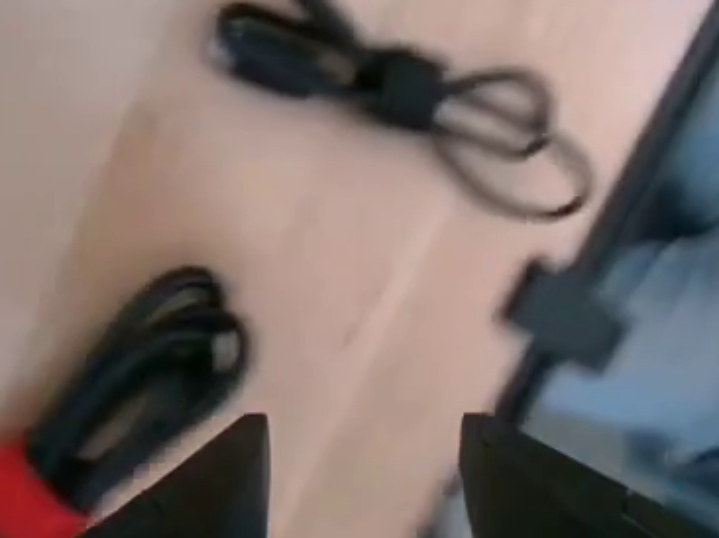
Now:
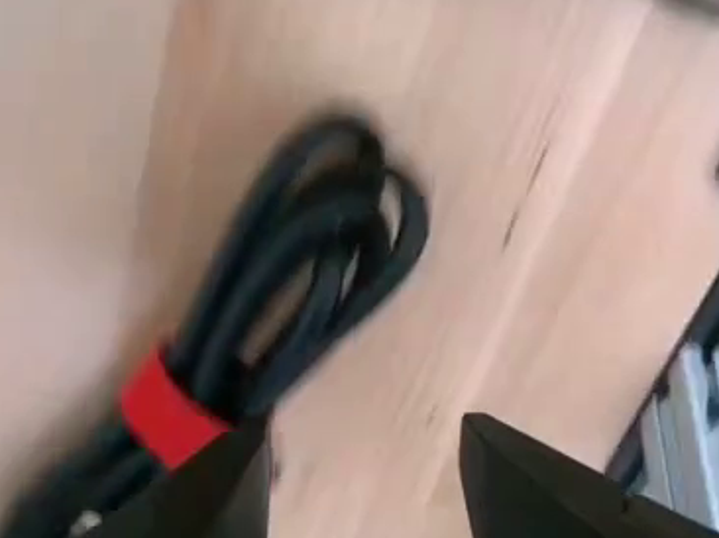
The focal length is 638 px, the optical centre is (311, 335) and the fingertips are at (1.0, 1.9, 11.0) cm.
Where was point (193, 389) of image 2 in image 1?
[42, 470]
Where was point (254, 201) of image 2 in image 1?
[124, 323]
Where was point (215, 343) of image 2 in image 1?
[65, 435]
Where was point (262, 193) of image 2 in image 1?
[131, 318]
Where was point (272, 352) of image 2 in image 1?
[114, 447]
